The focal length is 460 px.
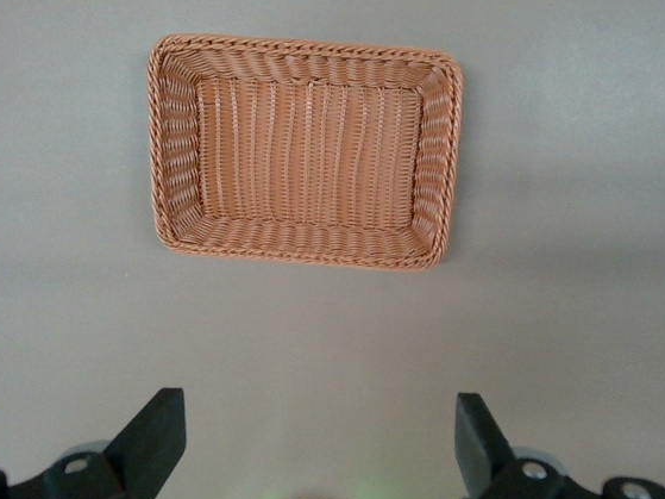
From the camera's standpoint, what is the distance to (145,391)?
2.215 ft

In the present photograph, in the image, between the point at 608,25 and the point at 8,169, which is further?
the point at 8,169

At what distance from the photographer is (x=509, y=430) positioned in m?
0.653

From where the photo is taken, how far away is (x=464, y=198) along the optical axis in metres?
0.579

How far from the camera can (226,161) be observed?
0.586 meters

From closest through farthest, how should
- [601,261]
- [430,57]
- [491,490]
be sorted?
1. [491,490]
2. [430,57]
3. [601,261]

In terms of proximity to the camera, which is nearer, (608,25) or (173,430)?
(173,430)

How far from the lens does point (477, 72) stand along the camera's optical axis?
541 mm

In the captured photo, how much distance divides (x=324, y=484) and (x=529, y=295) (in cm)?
41.0

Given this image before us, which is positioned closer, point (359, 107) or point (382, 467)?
point (359, 107)

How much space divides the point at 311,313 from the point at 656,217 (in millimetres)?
464

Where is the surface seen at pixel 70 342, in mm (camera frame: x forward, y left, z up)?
(664, 370, -131)

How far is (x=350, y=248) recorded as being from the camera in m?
0.568

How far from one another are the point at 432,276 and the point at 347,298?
116 mm

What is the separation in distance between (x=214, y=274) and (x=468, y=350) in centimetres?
36.0

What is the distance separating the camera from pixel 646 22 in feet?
1.693

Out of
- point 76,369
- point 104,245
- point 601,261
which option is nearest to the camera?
point 601,261

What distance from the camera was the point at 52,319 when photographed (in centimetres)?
65.7

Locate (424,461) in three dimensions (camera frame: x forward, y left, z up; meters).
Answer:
(0.674, -0.135, -0.311)

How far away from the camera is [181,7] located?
1.795 feet

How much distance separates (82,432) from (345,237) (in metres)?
0.497

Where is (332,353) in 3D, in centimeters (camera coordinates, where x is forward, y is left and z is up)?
(64.2, -0.1, -14.3)

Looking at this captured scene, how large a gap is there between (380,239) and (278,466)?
37.9 centimetres
